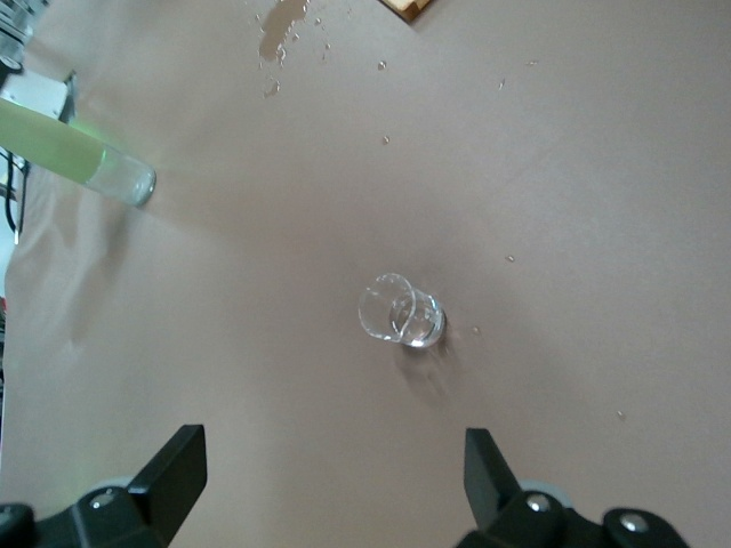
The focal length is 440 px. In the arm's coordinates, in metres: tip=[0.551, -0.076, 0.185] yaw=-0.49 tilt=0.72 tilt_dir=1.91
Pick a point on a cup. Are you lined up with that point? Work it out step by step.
Cup: pixel (396, 313)
Going straight down, the gripper lands at: (494, 431)
Gap right in the image ≈ -0.072 m
Gap up in the image ≈ 0.097 m
Image right, in the arm's axes = (cos(yaw), sin(yaw)) = (cos(-0.49), sin(-0.49)) = (0.882, -0.471)
Image up, in the arm's axes = (-sin(yaw), cos(yaw)) = (0.471, 0.882)
Move = gap right · image right + gap up · image up = -0.072 · (0.882, -0.471) + 0.097 · (0.471, 0.882) = (-0.018, 0.119) m
Goal = tip + move = (0.551, -0.076) + (-0.018, 0.119) = (0.533, 0.043) m
Length of the move = √((-0.018)² + 0.119²) = 0.120 m
Lined up (within 0.02 m)? 0.120 ≥ 0.02, so no
